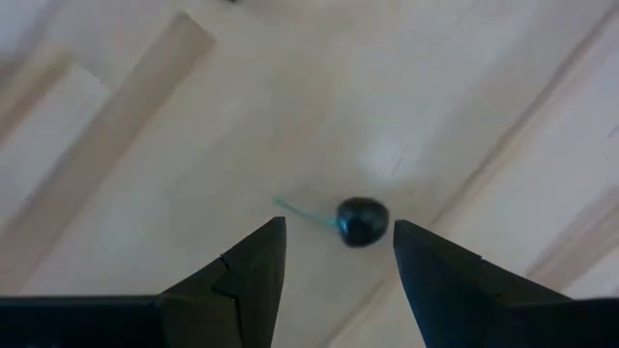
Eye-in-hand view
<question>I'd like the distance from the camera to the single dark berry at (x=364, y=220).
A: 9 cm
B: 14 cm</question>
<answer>B</answer>
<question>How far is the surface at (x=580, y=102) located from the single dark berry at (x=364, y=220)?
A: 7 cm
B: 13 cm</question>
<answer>B</answer>
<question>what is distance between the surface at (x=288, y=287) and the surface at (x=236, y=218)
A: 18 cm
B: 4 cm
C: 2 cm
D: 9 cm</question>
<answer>B</answer>
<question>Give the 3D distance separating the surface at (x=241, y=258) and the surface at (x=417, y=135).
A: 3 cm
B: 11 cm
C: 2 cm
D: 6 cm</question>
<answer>B</answer>
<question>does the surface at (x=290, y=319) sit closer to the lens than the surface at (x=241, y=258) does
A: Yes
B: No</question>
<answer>B</answer>
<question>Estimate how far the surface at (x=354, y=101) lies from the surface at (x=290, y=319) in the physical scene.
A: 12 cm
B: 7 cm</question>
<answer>A</answer>
